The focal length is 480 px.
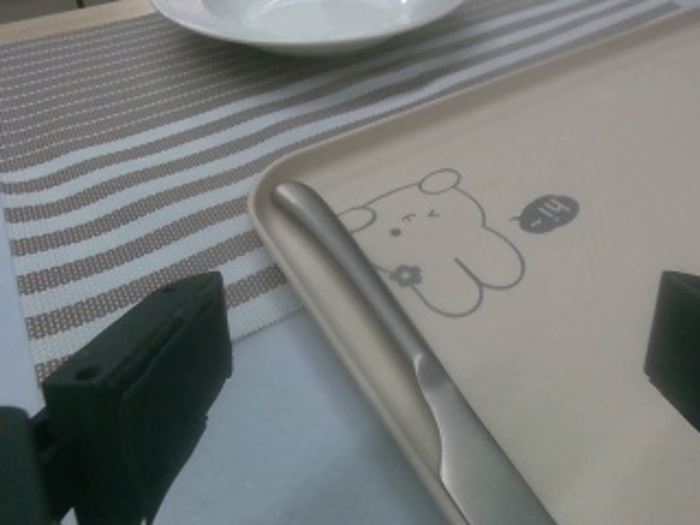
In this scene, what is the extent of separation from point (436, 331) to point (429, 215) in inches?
2.30

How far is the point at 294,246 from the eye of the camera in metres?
0.197

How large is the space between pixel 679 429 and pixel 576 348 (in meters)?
0.039

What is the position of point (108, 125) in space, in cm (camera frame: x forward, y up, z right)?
(26.6, 7.3, -12.9)

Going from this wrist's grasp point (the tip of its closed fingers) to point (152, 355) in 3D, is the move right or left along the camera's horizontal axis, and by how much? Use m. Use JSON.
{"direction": "left", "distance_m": 0.047}

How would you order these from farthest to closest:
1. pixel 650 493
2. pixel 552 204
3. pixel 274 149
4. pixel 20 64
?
pixel 20 64 > pixel 274 149 > pixel 552 204 > pixel 650 493

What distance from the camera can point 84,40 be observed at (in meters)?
0.333

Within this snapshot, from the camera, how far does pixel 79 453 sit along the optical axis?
63 mm

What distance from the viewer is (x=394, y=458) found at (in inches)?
5.67

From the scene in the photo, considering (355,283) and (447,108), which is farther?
(447,108)

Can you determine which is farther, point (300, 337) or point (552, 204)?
point (552, 204)

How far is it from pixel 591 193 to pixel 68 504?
8.53 inches

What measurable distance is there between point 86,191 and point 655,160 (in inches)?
10.74

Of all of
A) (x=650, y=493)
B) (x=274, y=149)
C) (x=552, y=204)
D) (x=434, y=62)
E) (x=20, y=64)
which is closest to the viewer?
(x=650, y=493)

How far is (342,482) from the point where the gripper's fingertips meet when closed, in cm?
6.8

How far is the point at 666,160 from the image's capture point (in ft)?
0.728

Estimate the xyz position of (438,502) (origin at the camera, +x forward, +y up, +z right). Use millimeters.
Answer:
(130, -67, 25)

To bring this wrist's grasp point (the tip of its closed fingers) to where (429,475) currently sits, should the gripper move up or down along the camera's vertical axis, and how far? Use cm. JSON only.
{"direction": "down", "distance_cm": 5.3}

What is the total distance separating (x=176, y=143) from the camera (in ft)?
0.827

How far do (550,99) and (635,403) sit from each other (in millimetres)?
178

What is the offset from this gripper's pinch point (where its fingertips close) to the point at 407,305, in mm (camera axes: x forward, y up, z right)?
(64, -8, 3)

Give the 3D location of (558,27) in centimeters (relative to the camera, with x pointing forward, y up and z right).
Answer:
(31.6, 16.3, 14.5)

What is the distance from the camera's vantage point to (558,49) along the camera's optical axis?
0.298m

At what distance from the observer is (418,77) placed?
28.2 centimetres

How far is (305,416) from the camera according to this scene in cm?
15.4

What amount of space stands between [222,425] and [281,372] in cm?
2.4

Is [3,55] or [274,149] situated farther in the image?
[3,55]
